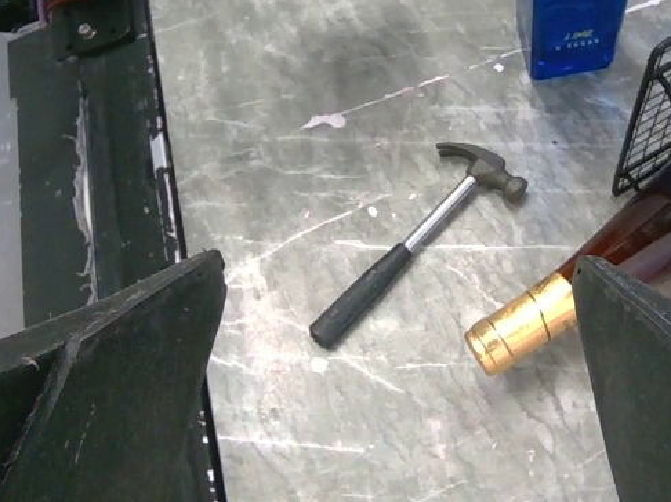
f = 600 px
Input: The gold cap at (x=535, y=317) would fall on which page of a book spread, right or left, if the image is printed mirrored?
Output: Left.
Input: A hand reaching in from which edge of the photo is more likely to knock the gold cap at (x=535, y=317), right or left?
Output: Right.
